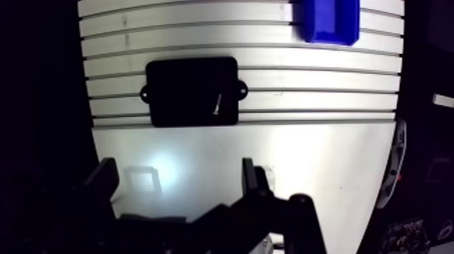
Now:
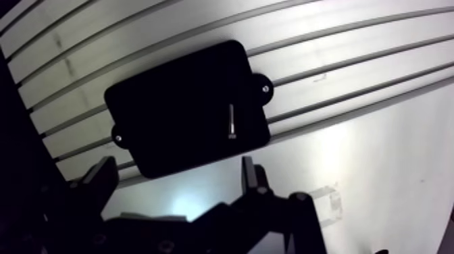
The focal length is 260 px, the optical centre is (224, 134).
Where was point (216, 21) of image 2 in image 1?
[226, 43]
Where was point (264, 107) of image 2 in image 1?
[239, 102]
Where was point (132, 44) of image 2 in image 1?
[173, 41]
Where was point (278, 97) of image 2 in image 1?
[249, 98]
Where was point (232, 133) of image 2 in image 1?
[216, 111]
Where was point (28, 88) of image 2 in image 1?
[89, 43]
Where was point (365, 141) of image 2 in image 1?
[299, 143]
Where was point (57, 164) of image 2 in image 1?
[90, 101]
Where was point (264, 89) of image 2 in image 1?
[242, 91]
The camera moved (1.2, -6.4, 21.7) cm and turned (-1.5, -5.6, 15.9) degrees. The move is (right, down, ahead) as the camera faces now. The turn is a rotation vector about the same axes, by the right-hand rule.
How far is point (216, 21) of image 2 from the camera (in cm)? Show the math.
Match in image 1: (226, 43)
Lens distortion: too large to triangulate
Depth ≈ 31.1 cm
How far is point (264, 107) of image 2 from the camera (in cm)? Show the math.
Match in image 1: (239, 102)
Lens distortion: small
With the camera's turn undone = (239, 102) rotated by (1.5, 5.6, -15.9) degrees = (254, 88)
Parallax in y = 88 − 107 = -19 px
Pixels from centre = 88 − 134 = -46 px
Depth = (focal length × move down − pixels from centre × move ahead) ÷ parallax = (260 × (-6.4) − (-46) × 21.7) ÷ (-19) = (-1664 − (-998.2)) ÷ (-19) = -665.8 ÷ (-19) = 35.0 cm
